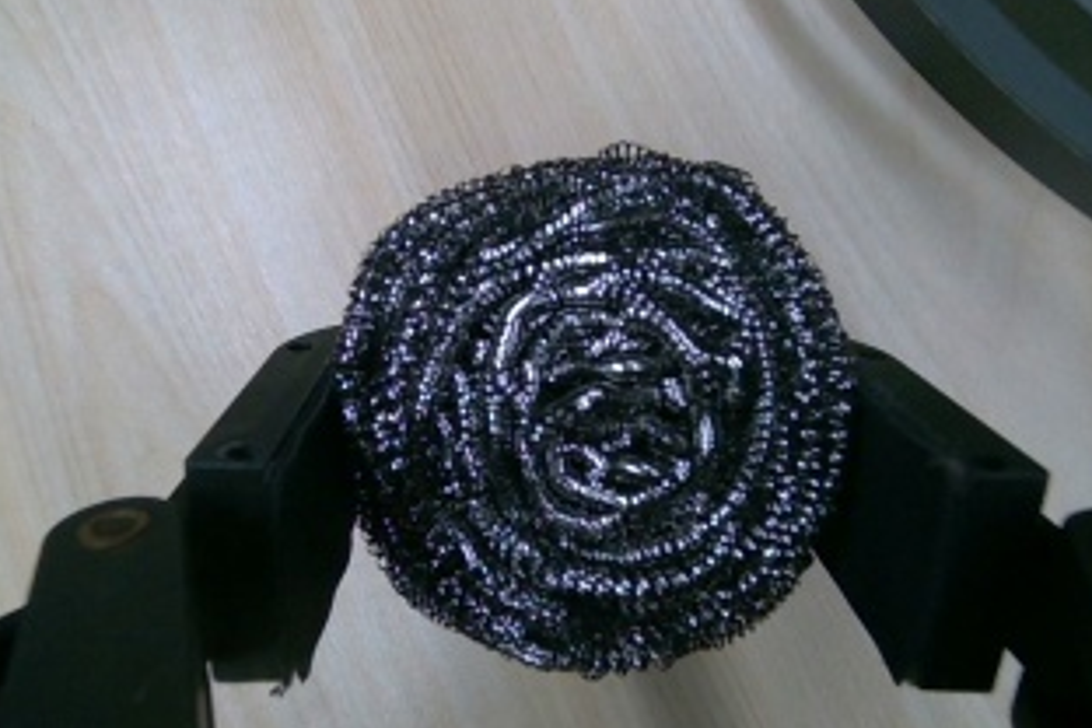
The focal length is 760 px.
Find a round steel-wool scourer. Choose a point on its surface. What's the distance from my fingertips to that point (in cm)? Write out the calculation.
Where the fingertips would meet: pixel (559, 365), depth ~ 11.2 cm
Round steel-wool scourer: pixel (596, 355), depth ~ 6.5 cm
Forward = object depth - fingertip depth = 6.5 - 11.2 = -4.7 cm
Right of the fingertips ~ -0.1 cm
Down from the fingertips ~ -0.4 cm
Straight-line distance = sqrt(forward**2 + right**2 + down**2) = sqrt((-4.7)**2 + (-0.1)**2 + (-0.4)**2) = 4.7 cm
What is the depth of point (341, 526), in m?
0.082
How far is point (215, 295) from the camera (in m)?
0.160
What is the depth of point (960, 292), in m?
0.147
